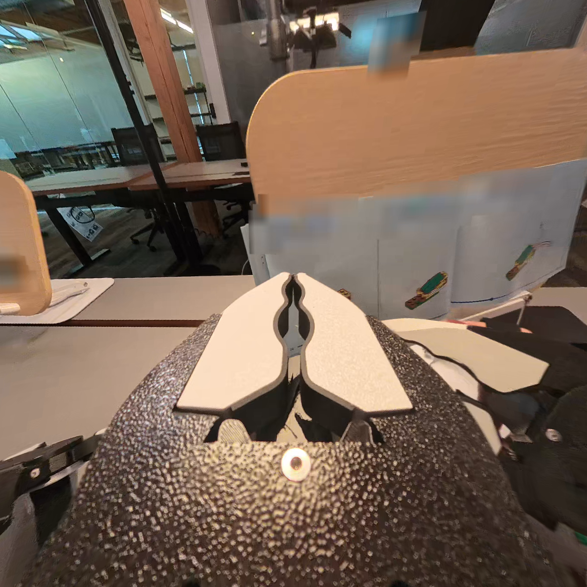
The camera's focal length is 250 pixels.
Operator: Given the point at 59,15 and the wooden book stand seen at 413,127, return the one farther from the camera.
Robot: The point at 59,15.
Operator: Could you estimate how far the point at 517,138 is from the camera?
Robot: 22.8 centimetres.
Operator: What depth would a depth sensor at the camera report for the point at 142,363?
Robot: 40.5 centimetres.
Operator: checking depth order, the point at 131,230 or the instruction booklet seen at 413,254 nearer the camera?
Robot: The instruction booklet seen at 413,254.
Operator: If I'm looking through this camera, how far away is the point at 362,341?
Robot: 8.4 centimetres.
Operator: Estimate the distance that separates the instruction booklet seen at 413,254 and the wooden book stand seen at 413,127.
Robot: 10.1 centimetres.
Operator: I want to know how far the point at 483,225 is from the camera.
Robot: 22.9 centimetres.
